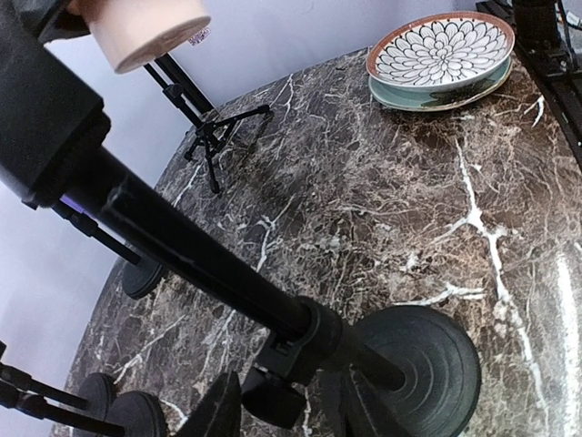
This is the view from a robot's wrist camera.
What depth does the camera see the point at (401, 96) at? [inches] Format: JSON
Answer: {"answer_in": 12.8}
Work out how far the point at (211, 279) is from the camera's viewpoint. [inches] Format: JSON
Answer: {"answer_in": 2.7}
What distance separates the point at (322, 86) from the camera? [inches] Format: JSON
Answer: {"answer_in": 19.7}
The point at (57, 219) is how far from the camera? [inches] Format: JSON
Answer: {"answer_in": 18.9}
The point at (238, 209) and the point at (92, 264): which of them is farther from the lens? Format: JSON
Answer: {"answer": "point at (92, 264)"}
